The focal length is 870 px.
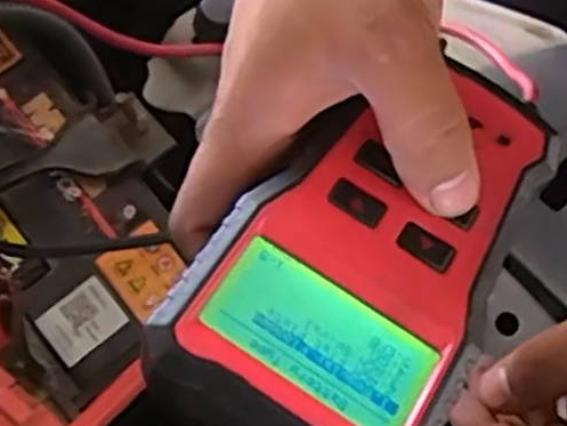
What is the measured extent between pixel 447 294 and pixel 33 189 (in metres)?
0.218

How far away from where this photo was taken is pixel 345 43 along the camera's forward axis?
0.248 m

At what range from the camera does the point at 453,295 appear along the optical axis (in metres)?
0.256

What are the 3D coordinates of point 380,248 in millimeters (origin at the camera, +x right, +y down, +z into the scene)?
(29, 11, 261)

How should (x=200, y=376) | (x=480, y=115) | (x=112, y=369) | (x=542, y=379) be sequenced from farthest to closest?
(x=112, y=369)
(x=542, y=379)
(x=480, y=115)
(x=200, y=376)

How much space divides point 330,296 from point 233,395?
42 millimetres

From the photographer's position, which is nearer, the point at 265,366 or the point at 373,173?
the point at 265,366

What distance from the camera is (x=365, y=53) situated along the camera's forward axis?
0.808 ft

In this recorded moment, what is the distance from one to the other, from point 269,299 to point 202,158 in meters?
0.054

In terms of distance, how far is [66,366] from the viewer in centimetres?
37.0

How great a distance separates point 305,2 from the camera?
0.819ft

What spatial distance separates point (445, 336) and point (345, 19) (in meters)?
0.095

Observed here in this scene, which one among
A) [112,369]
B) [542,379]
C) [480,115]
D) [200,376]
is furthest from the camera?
[112,369]

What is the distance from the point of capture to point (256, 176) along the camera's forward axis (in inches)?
10.88

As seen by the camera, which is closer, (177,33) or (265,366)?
(265,366)

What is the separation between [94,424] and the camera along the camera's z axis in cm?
32.1

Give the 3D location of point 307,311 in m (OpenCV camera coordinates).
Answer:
(0.007, 0.028, 0.250)

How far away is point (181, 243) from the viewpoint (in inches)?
11.22

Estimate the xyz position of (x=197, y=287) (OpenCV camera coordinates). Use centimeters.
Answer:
(-2.4, 2.0, 24.0)

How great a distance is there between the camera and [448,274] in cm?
25.9

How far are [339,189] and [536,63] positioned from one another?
23.9cm

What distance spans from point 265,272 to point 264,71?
6.0cm

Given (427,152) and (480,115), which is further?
(480,115)
